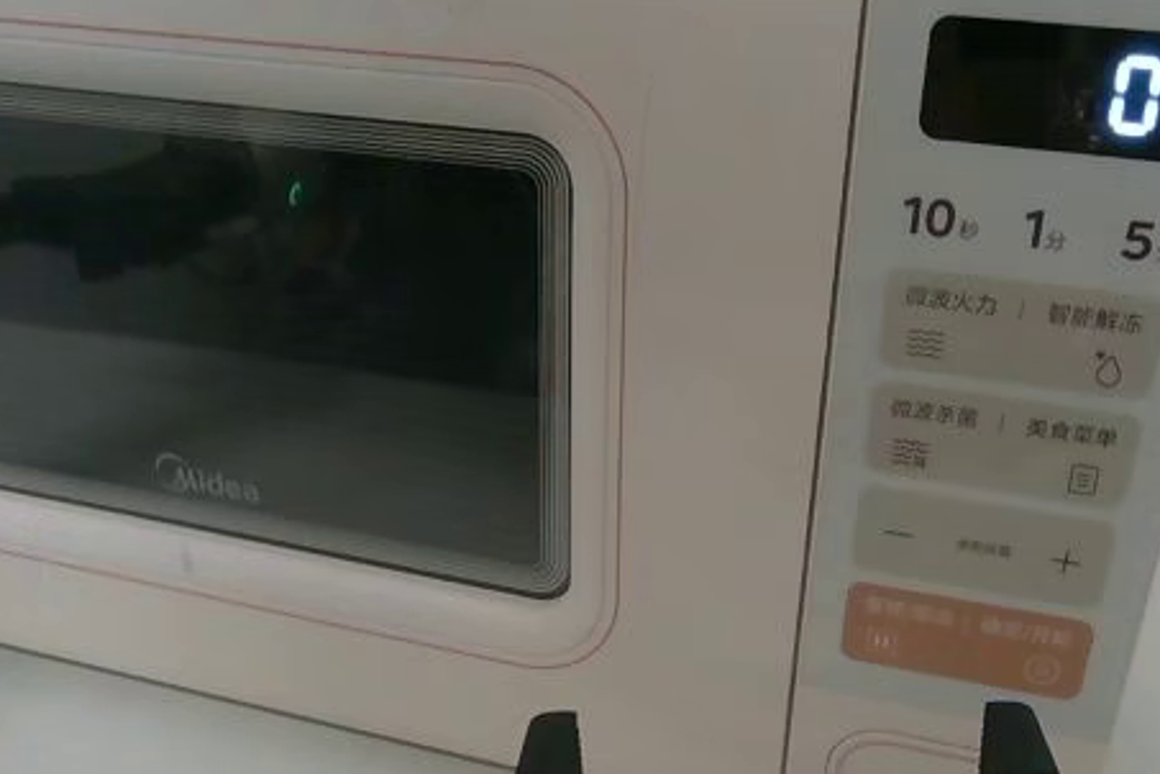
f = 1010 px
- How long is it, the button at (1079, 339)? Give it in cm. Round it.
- 6 centimeters
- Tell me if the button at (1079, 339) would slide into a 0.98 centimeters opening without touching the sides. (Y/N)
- N
